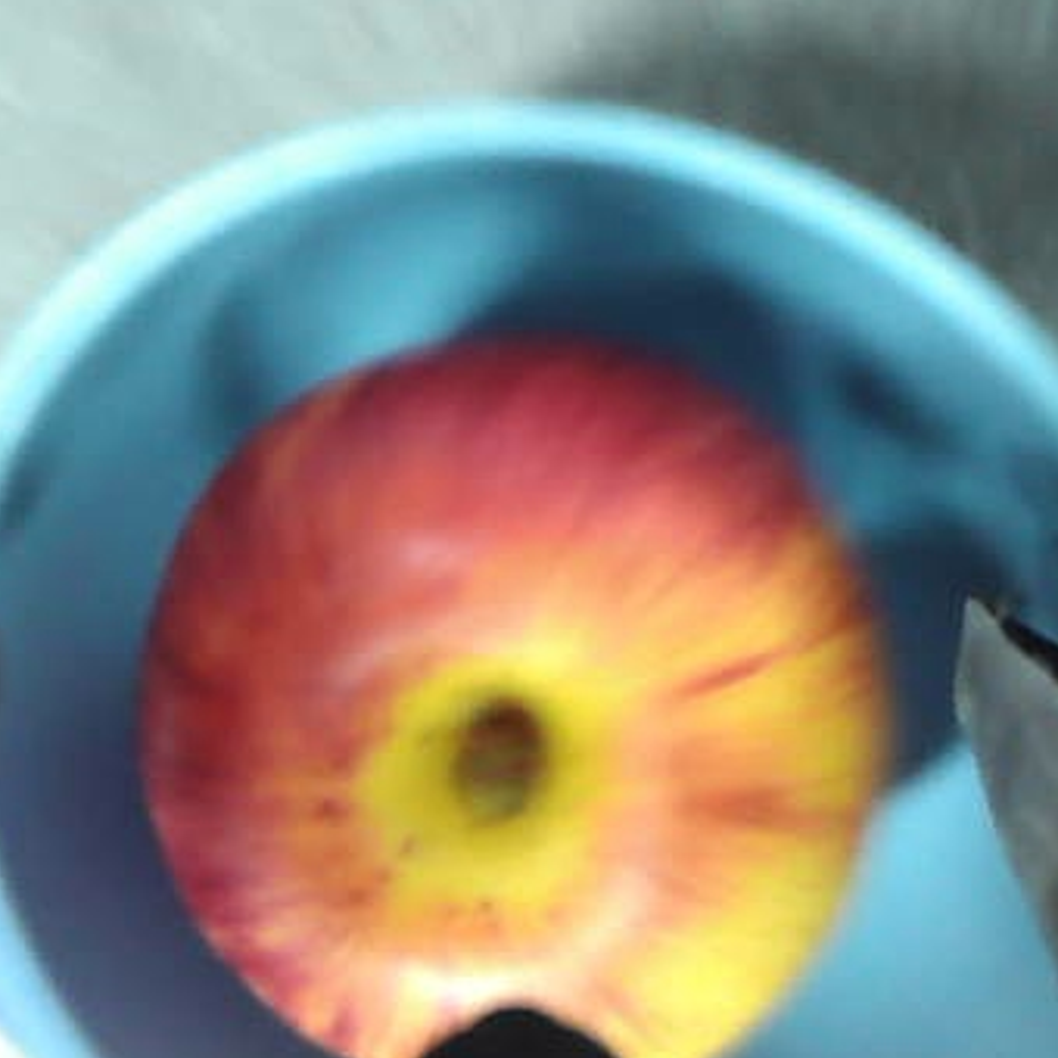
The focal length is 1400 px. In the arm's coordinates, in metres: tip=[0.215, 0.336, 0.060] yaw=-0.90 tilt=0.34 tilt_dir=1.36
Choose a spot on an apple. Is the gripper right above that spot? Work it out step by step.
Apple: pixel (518, 698)
Going straight down, the gripper lands at: (496, 645)
Offset right in the image ≈ 0.004 m
Offset up in the image ≈ -0.002 m
Image right, in the arm's axes = (cos(yaw), sin(yaw)) = (cos(-0.90), sin(-0.90)) = (0.622, -0.783)
Image up, in the arm's axes = (-sin(yaw), cos(yaw)) = (0.783, 0.622)
Move = offset right × image right + offset up × image up = 0.004 × (0.622, -0.783) + (-0.002) × (0.783, 0.622) = (0.001, -0.004) m
Goal = tip + move = (0.215, 0.336) + (0.001, -0.004) = (0.216, 0.332) m
Length of the move = √(0.001² + (-0.004)²) = 0.004 m
Lined up (within 0.02 m)? 0.004 < 0.02, so yes
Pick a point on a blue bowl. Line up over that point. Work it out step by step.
Blue bowl: pixel (975, 471)
Going straight down, the gripper lands at: (496, 645)
Offset right in the image ≈ 0.044 m
Offset up in the image ≈ 0.016 m
Image right, in the arm's axes = (cos(yaw), sin(yaw)) = (cos(-0.90), sin(-0.90)) = (0.622, -0.783)
Image up, in the arm's axes = (-sin(yaw), cos(yaw)) = (0.783, 0.622)
Move = offset right × image right + offset up × image up = 0.044 × (0.622, -0.783) + 0.016 × (0.783, 0.622) = (0.040, -0.024) m
Goal = tip + move = (0.215, 0.336) + (0.040, -0.024) = (0.255, 0.312) m
Length of the move = √(0.040² + (-0.024)²) = 0.047 m
Lined up already (within 0.02 m)? 0.047 ≥ 0.02, so no
